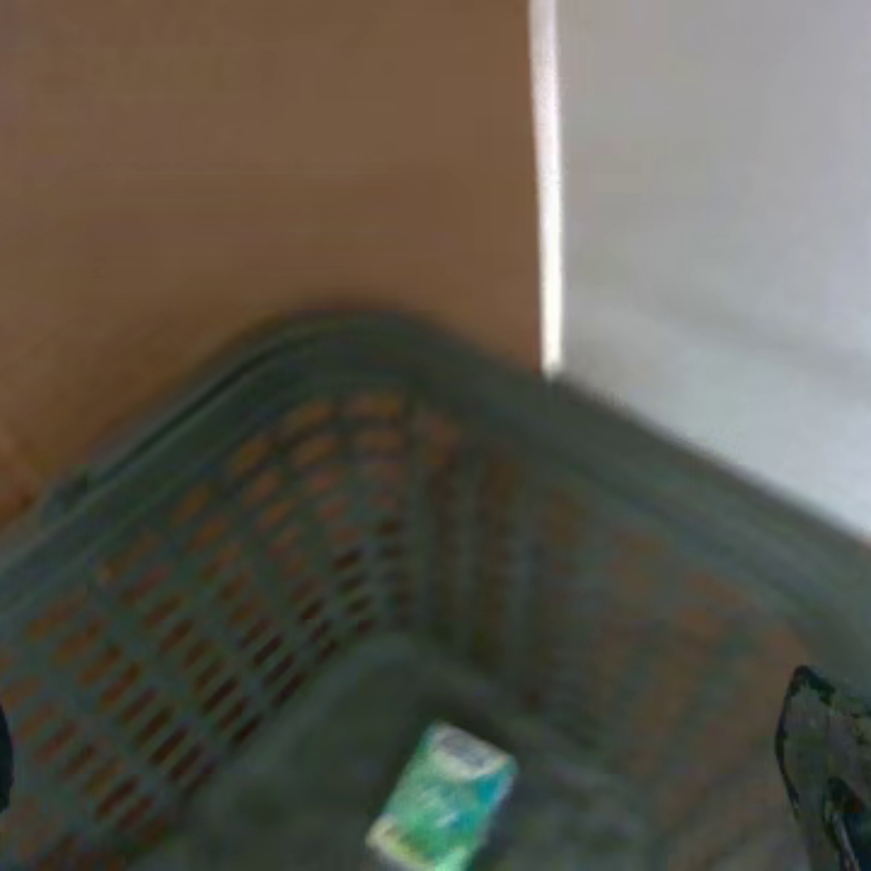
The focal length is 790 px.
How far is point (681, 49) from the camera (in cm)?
46.7
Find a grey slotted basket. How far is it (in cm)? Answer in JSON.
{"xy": [378, 492], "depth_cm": 45.4}
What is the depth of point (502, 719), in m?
0.483
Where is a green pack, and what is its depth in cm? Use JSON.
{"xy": [458, 775], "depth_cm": 44.8}
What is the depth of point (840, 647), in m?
0.258
